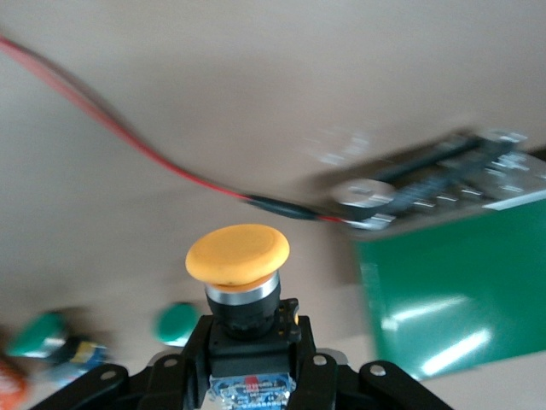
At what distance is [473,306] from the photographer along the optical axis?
9.07 inches

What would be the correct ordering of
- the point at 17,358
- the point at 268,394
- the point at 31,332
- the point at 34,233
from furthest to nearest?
the point at 17,358 → the point at 31,332 → the point at 34,233 → the point at 268,394

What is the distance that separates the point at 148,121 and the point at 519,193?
23.5 centimetres

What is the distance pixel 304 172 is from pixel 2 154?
209 mm

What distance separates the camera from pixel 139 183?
0.24 meters

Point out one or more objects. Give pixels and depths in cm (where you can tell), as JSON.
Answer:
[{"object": "red wire", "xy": [128, 140]}, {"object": "yellow-capped button", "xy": [239, 256], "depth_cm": 11.9}]

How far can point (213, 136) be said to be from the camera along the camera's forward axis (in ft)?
0.75

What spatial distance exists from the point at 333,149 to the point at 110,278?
21.2 centimetres

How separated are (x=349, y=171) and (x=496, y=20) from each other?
0.13 metres

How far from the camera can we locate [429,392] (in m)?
0.10

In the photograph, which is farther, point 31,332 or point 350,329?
point 350,329

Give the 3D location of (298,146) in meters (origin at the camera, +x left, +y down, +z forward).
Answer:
(-0.016, -0.044, 0.236)

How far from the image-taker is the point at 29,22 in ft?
0.62

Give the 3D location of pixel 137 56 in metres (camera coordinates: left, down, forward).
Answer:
(0.084, -0.093, 0.200)

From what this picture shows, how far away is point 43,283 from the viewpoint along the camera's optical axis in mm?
276

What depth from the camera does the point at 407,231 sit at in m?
0.19

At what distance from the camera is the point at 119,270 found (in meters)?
0.28

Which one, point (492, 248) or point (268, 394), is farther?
point (492, 248)
